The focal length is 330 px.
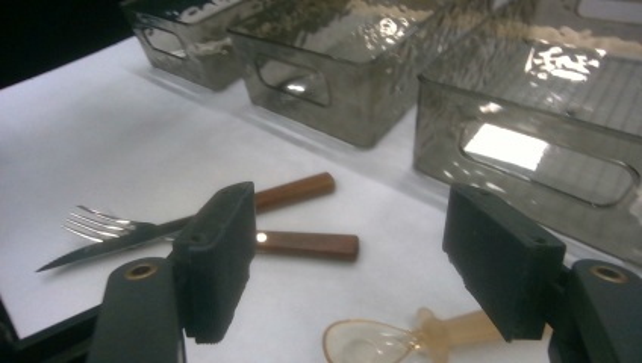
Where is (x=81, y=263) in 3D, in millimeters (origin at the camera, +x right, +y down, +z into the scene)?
(-164, 57, 224)

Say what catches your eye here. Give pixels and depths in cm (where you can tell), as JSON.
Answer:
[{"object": "fork", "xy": [114, 223], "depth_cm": 24.8}, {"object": "clear plastic spoon", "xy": [379, 341]}]

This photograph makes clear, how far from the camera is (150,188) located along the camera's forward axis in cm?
27.1

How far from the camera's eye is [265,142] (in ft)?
0.970

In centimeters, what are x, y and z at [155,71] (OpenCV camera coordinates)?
(-21.4, -14.2, 42.4)

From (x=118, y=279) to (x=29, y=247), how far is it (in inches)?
9.91

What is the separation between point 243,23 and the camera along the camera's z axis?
303 mm

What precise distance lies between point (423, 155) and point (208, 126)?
20.9cm

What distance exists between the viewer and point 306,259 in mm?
207

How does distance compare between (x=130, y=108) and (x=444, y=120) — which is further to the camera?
(x=130, y=108)

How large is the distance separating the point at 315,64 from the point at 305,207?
10.6 centimetres

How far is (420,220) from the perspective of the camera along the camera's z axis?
0.219 m

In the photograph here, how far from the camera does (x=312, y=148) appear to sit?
0.927 ft

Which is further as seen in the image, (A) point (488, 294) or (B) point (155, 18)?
(B) point (155, 18)

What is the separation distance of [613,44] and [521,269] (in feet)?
1.298

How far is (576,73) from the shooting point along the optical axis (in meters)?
0.316

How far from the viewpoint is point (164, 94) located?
0.380m
